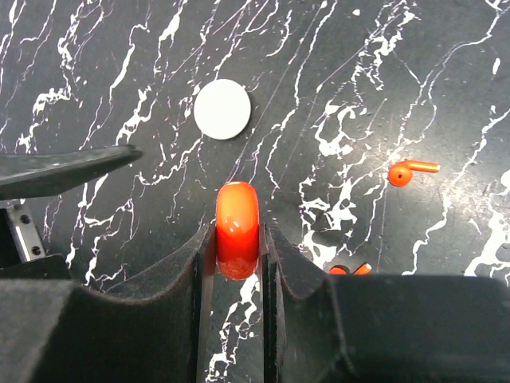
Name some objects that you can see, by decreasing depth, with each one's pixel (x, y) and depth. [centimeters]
1. white round disc: [222, 108]; 26.1 cm
2. small orange plastic part: [400, 174]; 21.6 cm
3. small orange plastic part: [237, 218]; 14.0 cm

